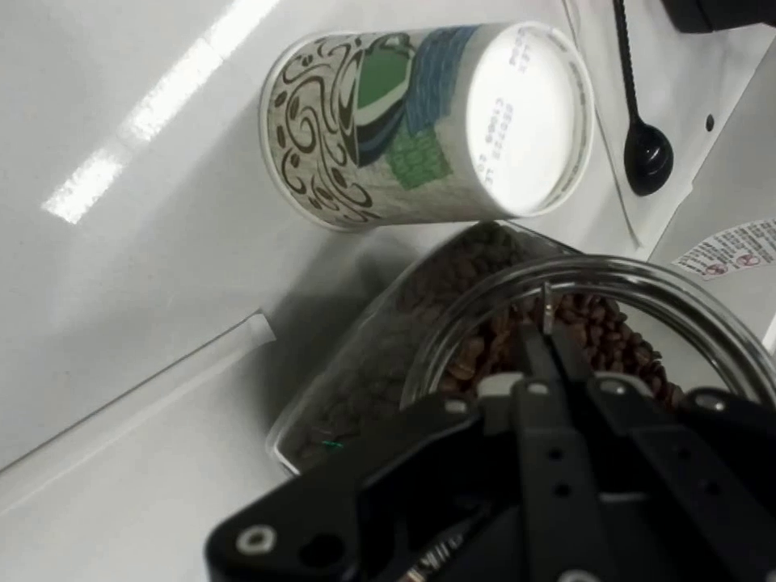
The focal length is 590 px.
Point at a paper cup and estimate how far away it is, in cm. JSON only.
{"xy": [427, 124], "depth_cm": 18.5}
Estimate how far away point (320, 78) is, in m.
0.223
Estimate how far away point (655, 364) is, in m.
0.279
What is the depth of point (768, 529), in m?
0.078
